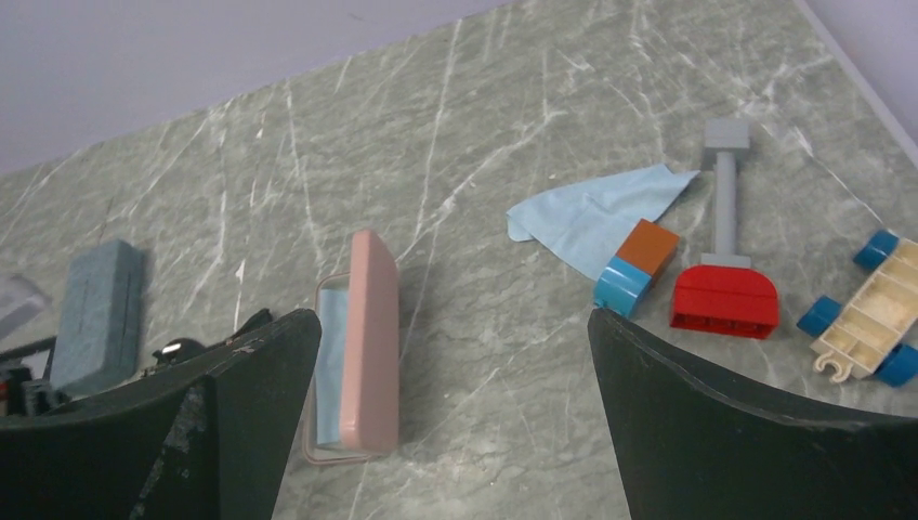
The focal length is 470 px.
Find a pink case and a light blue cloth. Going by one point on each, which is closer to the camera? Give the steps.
Pink case: pixel (368, 425), depth ~ 30.9 cm
Light blue cloth: pixel (332, 308), depth ~ 42.7 cm
Compare the depths: 30.9 < 42.7
Answer: pink case
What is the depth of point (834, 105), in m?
0.395
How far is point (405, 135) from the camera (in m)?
0.517
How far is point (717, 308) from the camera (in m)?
0.317
